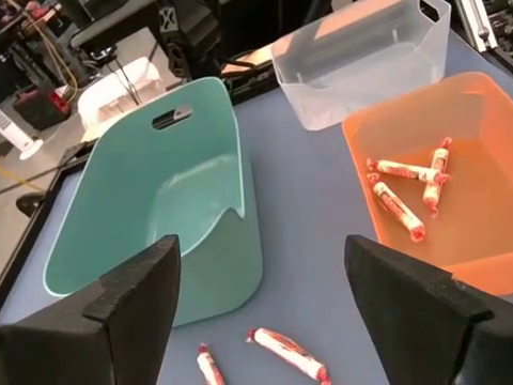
fingertip plane to the orange bin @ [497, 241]: 144 mm.
the orange bin left/right of gripper: Right.
